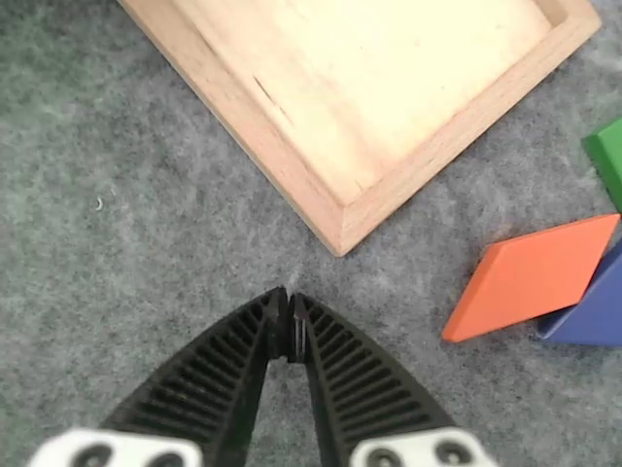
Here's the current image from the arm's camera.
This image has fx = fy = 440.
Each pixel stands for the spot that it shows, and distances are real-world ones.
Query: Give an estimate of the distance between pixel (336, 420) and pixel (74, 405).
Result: 8.5 centimetres
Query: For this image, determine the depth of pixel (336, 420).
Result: 8.2 centimetres
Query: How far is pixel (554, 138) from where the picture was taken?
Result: 15.7 centimetres
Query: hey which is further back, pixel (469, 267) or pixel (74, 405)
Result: pixel (469, 267)
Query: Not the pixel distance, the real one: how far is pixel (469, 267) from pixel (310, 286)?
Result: 5.4 centimetres
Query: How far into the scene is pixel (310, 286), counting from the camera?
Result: 13.9 centimetres
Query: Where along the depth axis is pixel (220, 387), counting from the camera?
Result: 9.0 centimetres
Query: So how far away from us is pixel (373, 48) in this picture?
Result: 14.5 centimetres
